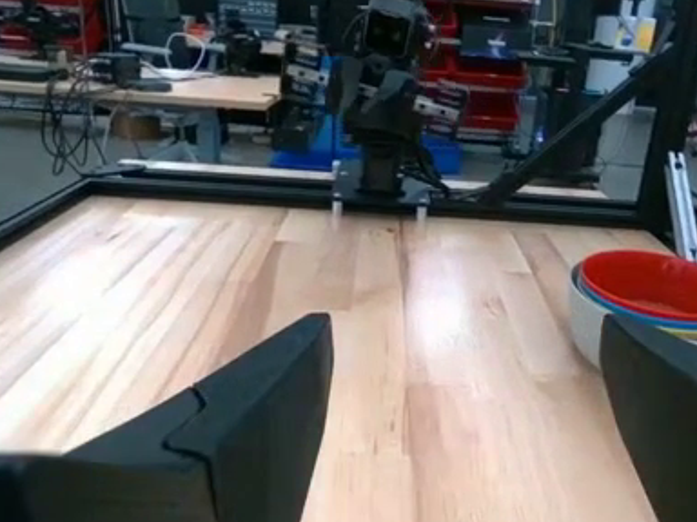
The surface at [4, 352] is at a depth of 45.2 cm.
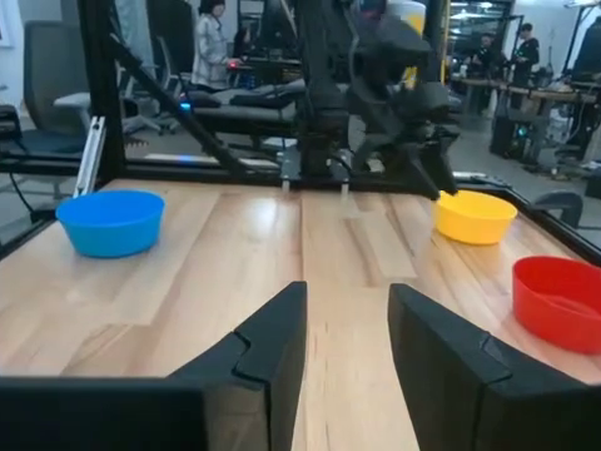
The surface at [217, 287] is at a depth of 43.3 cm.
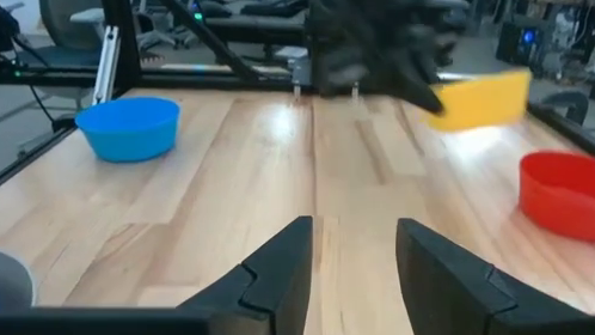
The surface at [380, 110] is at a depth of 66.0 cm.
